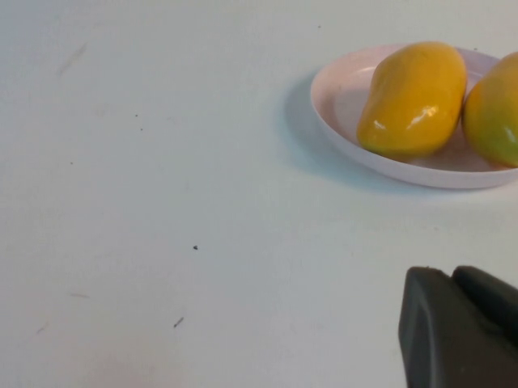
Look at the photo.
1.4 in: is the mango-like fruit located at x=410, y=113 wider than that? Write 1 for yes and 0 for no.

1

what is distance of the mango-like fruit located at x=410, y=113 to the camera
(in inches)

12.1 in

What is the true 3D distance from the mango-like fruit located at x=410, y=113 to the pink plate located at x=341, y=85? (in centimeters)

11.4 cm

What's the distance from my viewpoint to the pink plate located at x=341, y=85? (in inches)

16.2 in

